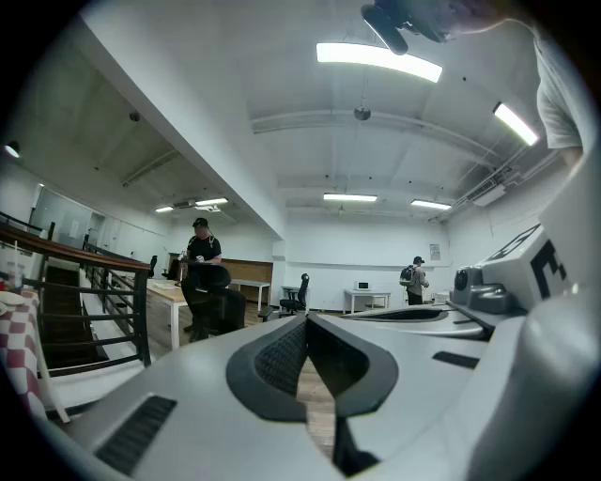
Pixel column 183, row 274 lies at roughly 1.55 m from the camera.
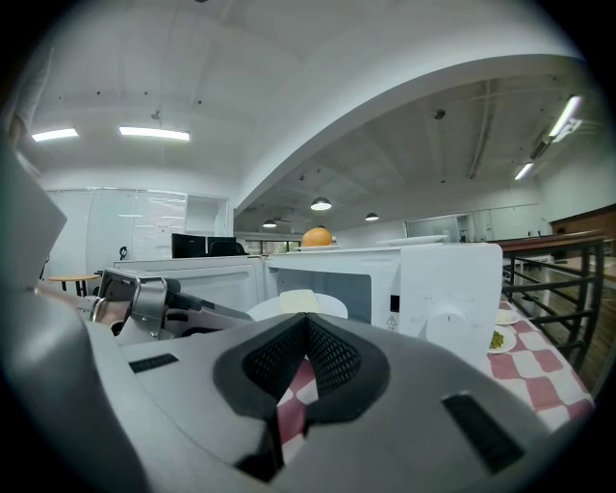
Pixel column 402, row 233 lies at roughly 4.70 m from the camera.
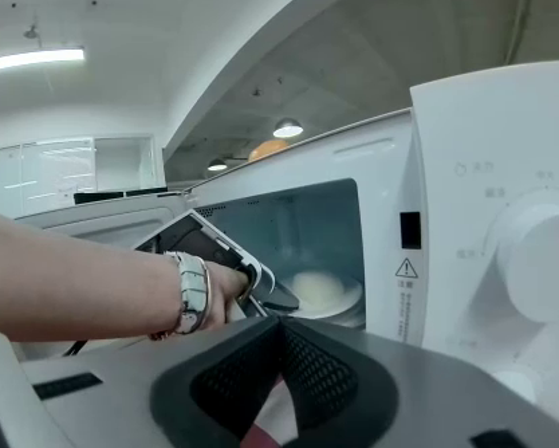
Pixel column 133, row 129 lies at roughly 2.67 m from the camera.
